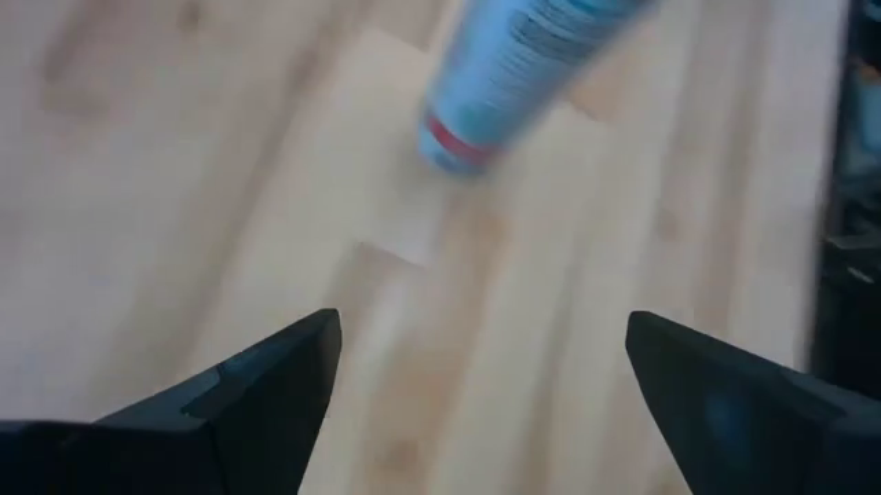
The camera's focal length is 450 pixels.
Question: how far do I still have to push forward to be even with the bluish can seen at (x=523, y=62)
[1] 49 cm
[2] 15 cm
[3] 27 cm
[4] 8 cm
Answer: 4

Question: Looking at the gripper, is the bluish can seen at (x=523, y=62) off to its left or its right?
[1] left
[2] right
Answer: 2

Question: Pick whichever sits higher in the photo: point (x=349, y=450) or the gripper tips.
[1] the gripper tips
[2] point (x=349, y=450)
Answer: 1

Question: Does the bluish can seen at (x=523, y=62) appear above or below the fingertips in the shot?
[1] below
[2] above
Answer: 2

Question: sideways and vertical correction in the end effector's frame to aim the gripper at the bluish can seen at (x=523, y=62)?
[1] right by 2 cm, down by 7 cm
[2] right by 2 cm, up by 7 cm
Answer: 2

